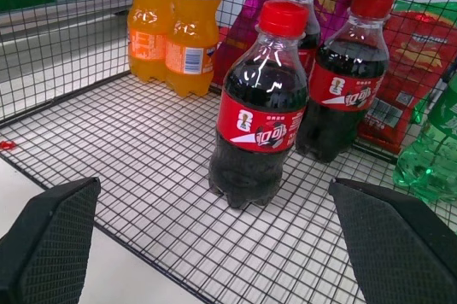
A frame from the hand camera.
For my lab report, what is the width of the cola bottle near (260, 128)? roughly 5.8 cm
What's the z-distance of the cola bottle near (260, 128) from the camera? roughly 23.4 cm
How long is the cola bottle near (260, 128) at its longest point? roughly 15.5 cm
